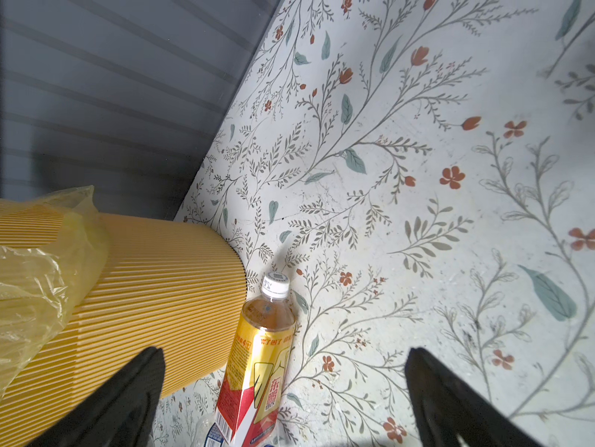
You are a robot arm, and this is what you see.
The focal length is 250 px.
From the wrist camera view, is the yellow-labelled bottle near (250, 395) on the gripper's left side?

Yes.

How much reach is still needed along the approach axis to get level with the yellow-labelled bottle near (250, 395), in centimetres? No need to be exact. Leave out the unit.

10

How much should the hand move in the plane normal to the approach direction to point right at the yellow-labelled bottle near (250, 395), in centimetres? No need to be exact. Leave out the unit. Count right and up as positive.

(-4, -19)

